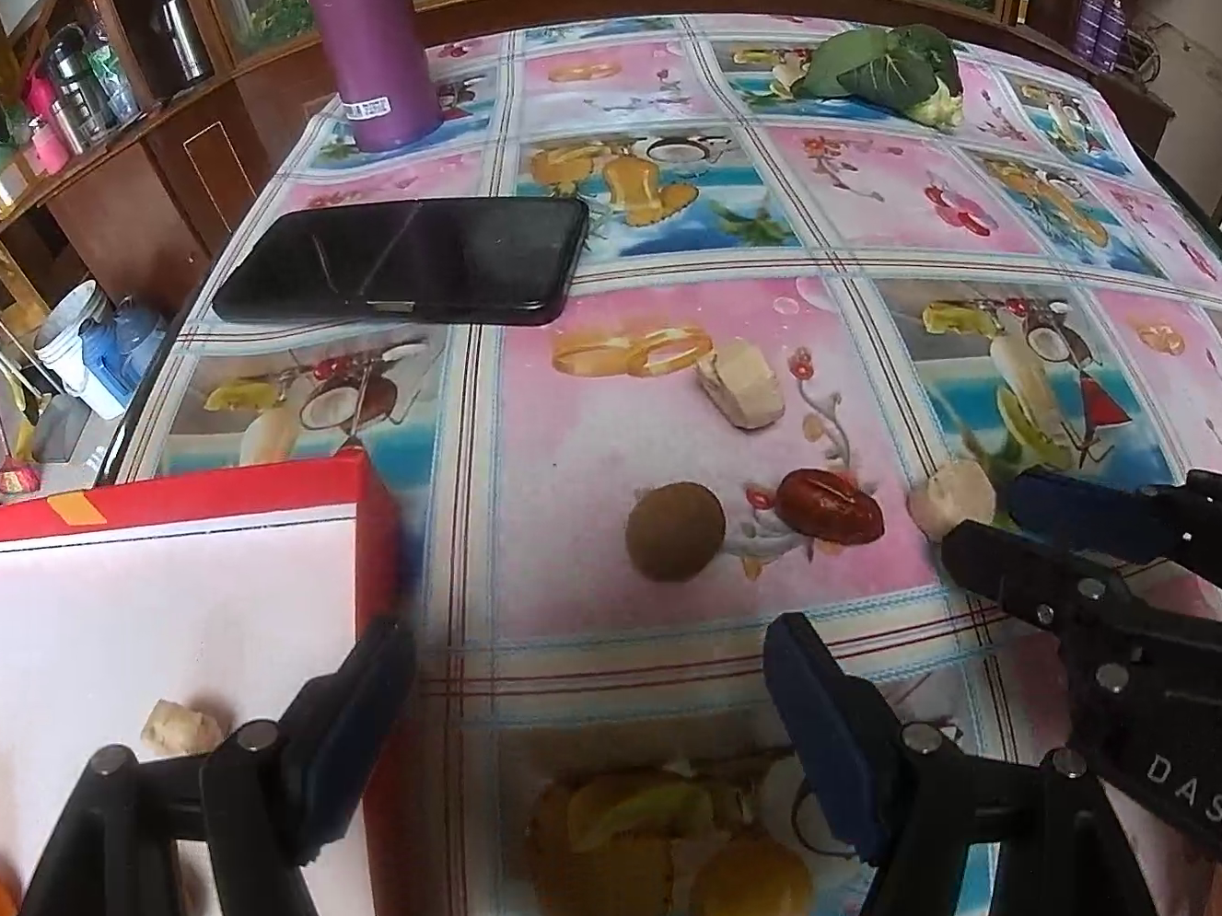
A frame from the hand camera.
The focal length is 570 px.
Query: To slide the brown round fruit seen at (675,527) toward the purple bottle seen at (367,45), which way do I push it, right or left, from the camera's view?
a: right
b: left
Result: b
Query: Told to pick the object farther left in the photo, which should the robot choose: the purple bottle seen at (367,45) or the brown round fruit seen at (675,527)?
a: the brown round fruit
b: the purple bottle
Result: b
